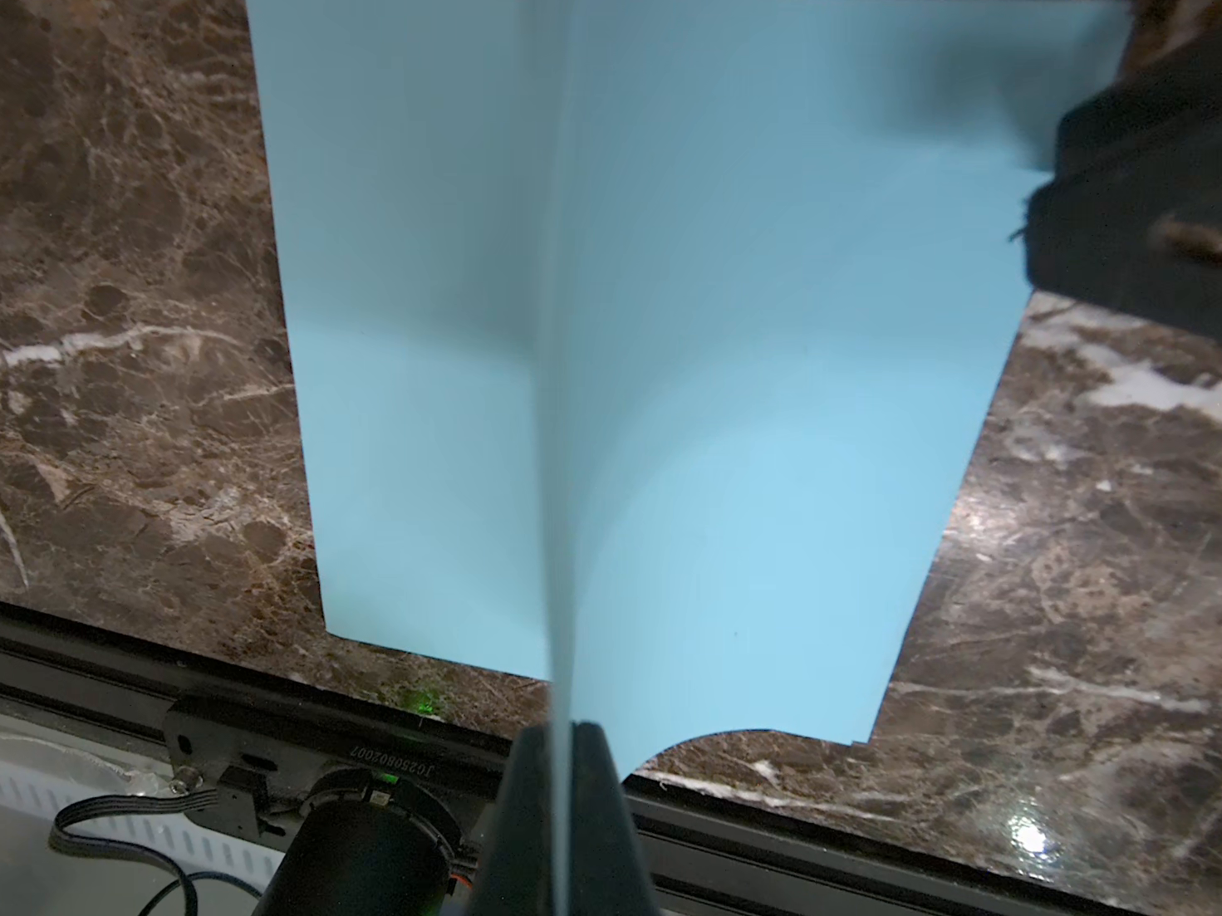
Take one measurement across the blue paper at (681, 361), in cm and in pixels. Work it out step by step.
Actual span ≈ 18.9 cm
Opposite edges: (287, 309), (988, 403)
Span in the image = √((988 − 287)² + (403 − 309)²) = 707 px
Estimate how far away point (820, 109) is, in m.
0.122
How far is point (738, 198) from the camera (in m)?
0.131
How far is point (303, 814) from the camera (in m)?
0.209
